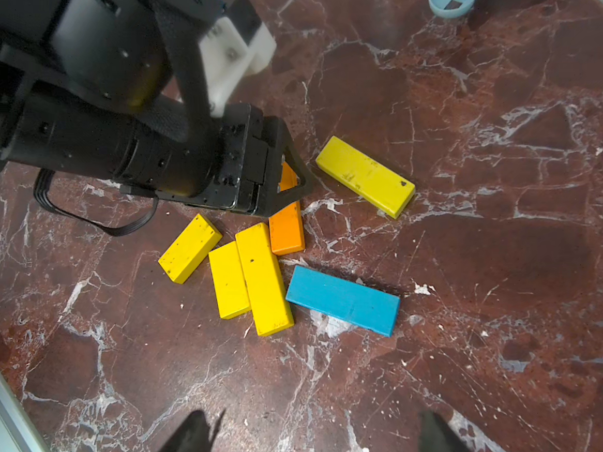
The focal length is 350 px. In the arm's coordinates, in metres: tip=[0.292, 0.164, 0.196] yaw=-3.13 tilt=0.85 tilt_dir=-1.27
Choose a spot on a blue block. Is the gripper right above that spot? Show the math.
Blue block: at (342, 300)
Spot straight below the gripper: (387, 382)
Gap right in the image: about -0.030 m
Gap up in the image: about 0.056 m
Image right, in the arm's axes = (cos(yaw), sin(yaw)) = (cos(-3.13), sin(-3.13)) = (-1.000, -0.012)
Image up, in the arm's axes = (-sin(yaw), cos(yaw)) = (0.012, -1.000)
Move = gap right * image right + gap up * image up = -0.030 * (-1.000, -0.012) + 0.056 * (0.012, -1.000) = (0.031, -0.056) m
New position = tip + move = (0.292, 0.164) + (0.031, -0.056) = (0.323, 0.108) m
Length of the move = sqrt(0.031^2 + (-0.056)^2) = 0.064 m
Lined up (within 0.02 m)? 0.064 >= 0.02, so no
